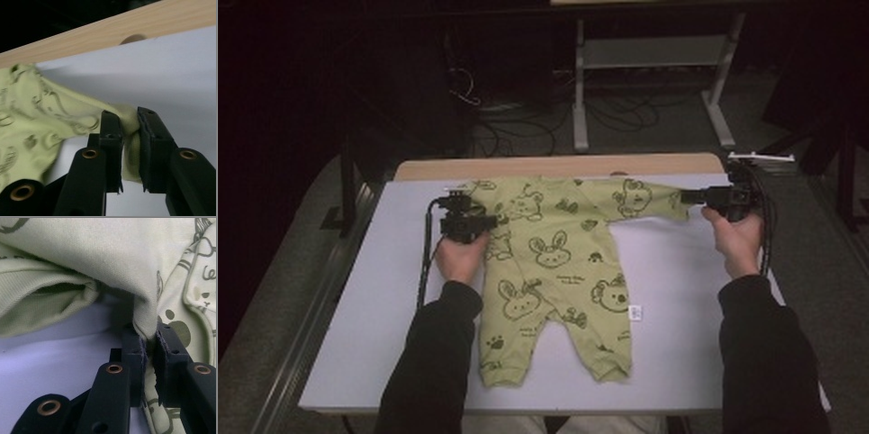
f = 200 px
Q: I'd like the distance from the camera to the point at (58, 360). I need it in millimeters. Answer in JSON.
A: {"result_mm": 101}
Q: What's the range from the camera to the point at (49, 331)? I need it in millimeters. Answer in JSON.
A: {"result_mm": 107}
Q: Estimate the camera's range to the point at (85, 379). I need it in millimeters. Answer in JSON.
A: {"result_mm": 100}
